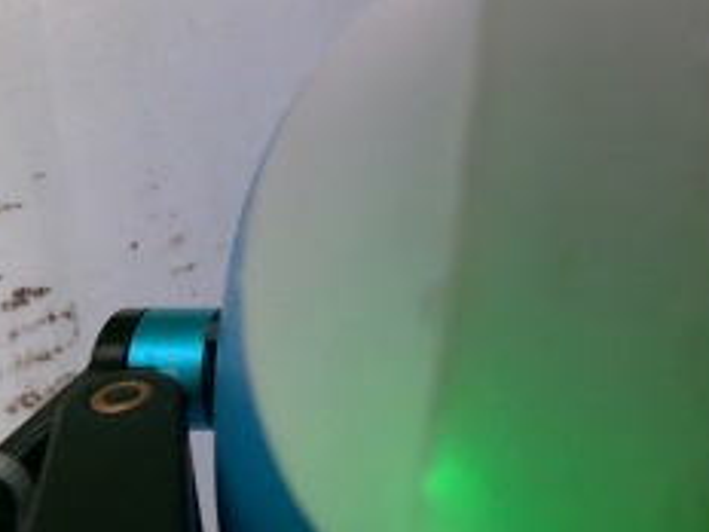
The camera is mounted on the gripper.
Find the depth of the point at (22, 191). Answer in a sentence.
=> The point at (22, 191) has a depth from the camera of 24.8 centimeters.
How far apart, point to point, are the point at (44, 310) and the point at (65, 68)? Answer in a sentence.
=> distance from the point at (44, 310) to the point at (65, 68) is roughly 9.1 centimeters
Estimate how far the point at (53, 340) lies from the point at (297, 59) in the physical scene. Answer in a sentence.
=> The distance of the point at (297, 59) from the point at (53, 340) is about 13.0 centimeters.
Let me know whether the point at (65, 68) is farther from the camera than 38 centimeters. (Y/N)
=> N
What's the camera's distance to the point at (301, 59)? Answer in a sentence.
=> The photo places the point at (301, 59) at a depth of 25.0 centimeters.
what is distance of the point at (297, 59) to the camera
Answer in a sentence.
=> In camera coordinates, the point at (297, 59) has a depth of 25.0 centimeters.
Distance from the point at (187, 126) to the point at (301, 59)? Answer in a sentence.
=> The estimated distance from the point at (187, 126) to the point at (301, 59) is 4.8 centimeters.
